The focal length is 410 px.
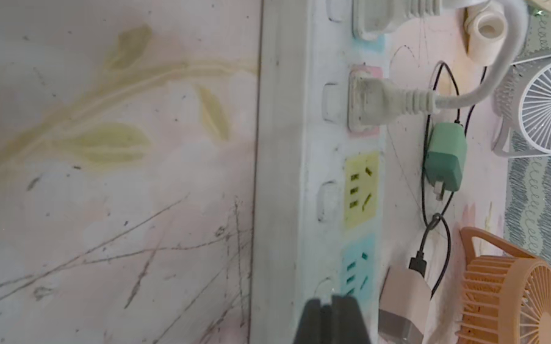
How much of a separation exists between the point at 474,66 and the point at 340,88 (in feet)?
1.155

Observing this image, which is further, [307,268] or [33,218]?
[307,268]

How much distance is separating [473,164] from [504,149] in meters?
0.119

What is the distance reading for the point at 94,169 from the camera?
0.141m

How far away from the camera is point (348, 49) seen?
186 millimetres

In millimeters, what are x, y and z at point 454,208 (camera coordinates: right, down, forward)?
(201, 38, 450)

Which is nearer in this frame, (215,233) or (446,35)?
(215,233)

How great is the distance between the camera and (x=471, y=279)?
17.15 inches

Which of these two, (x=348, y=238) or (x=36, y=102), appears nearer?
(x=36, y=102)

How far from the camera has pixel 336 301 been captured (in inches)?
3.86

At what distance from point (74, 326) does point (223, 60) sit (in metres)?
0.098

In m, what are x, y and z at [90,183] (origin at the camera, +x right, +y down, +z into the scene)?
(-0.057, 0.002, 0.141)

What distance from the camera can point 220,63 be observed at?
0.169 metres

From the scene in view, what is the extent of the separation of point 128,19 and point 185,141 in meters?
0.047

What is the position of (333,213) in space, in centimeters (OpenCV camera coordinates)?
(2.8, 1.7, 19.3)

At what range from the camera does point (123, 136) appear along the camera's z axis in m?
0.146

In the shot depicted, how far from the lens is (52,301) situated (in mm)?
140

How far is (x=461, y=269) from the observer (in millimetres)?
483

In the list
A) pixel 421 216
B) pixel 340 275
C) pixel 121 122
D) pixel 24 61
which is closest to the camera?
pixel 24 61

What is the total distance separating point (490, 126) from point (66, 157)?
0.562 meters

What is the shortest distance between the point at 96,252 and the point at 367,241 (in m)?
0.134

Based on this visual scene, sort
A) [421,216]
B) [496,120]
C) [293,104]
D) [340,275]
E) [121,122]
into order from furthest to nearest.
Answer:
1. [496,120]
2. [421,216]
3. [340,275]
4. [293,104]
5. [121,122]

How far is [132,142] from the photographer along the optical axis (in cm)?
14.8
